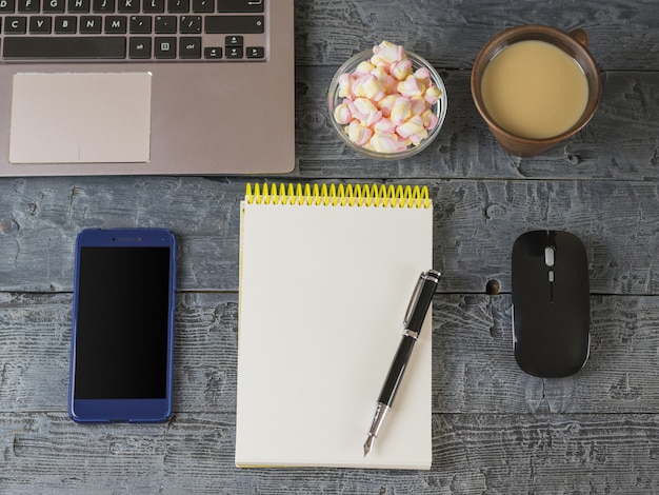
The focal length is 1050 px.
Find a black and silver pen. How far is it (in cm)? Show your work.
Location: (404, 350)
Edge pixels: (364, 455), (434, 270)
Span in the image = sqrt((434 - 364)^2 + (455 - 270)^2) = 198 px
Actual span ≈ 14.7 cm
Depth = focal length * actual span / span in the image = 1050 * 14.7 / 198 = 78.0 cm
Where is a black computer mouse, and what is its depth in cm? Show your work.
Location: (551, 303)
Edge pixels: (548, 231), (553, 377)
Span in the image = sqrt((553 - 548)^2 + (377 - 231)^2) = 146 px
Actual span ≈ 10.9 cm
Depth = focal length * actual span / span in the image = 1050 * 10.9 / 146 = 78.4 cm
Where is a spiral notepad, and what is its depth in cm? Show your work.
Location: (331, 325)
Edge pixels: (324, 464), (339, 184)
Span in the image = sqrt((339 - 324)^2 + (464 - 184)^2) = 280 px
Actual span ≈ 21.1 cm
Depth = focal length * actual span / span in the image = 1050 * 21.1 / 280 = 79.1 cm
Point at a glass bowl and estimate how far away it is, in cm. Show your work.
Location: (434, 107)
Edge pixels: (327, 98), (445, 115)
Span in the image = sqrt((445 - 327)^2 + (115 - 98)^2) = 119 px
Actual span ≈ 9.2 cm
Depth = focal length * actual span / span in the image = 1050 * 9.2 / 119 = 81.2 cm
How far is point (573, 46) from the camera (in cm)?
77.3
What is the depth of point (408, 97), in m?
0.776
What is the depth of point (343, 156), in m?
0.821
